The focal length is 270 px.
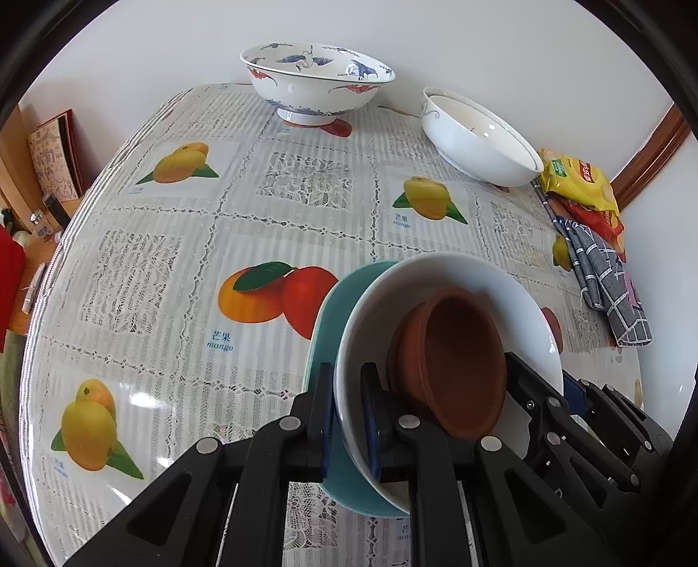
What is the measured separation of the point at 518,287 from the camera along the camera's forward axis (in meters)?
0.120

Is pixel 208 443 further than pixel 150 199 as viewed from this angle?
No

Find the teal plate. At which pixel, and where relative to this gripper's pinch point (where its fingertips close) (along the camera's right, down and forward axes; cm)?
(336,305), offset (-0.4, -3.4, 0.8)

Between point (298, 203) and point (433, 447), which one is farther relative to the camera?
point (298, 203)

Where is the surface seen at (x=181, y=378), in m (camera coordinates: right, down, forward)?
(-0.098, 0.045, 0.136)

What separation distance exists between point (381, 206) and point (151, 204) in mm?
205

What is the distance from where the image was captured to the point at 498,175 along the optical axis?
25.8cm

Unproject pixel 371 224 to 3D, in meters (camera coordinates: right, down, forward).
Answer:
(0.022, -0.065, 0.216)

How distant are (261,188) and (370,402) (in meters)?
0.195

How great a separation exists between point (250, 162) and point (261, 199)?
56mm

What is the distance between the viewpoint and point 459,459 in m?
0.065

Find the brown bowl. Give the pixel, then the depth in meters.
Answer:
(454, 362), 0.121 meters

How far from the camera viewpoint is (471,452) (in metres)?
0.066

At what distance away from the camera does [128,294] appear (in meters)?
0.144

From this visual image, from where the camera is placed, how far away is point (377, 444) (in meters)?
0.071

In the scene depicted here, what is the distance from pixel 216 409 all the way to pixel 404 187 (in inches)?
9.66

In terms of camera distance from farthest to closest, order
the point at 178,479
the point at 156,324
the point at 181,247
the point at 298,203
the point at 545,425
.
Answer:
1. the point at 298,203
2. the point at 181,247
3. the point at 156,324
4. the point at 545,425
5. the point at 178,479

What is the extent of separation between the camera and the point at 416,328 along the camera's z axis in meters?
0.093

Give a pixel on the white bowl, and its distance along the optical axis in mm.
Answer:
(454,279), 124 mm

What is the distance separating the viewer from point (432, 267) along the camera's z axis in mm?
117
